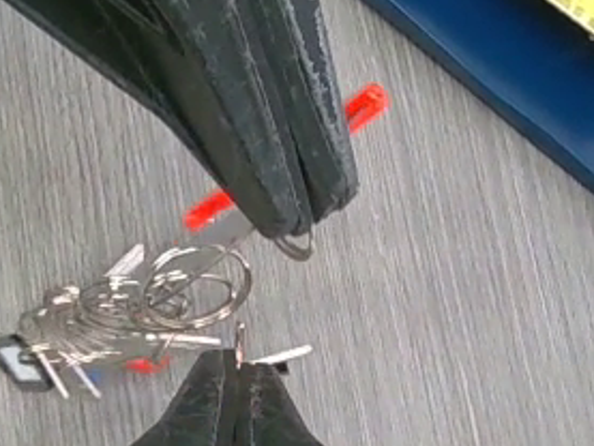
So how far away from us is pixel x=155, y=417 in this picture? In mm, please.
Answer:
325 mm.
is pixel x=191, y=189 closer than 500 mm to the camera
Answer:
Yes.
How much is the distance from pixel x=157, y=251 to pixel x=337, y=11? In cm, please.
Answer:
15 cm.
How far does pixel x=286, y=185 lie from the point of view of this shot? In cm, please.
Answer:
13 cm.
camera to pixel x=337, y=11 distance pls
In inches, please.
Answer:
16 in.
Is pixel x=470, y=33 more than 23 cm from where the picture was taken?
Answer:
Yes.
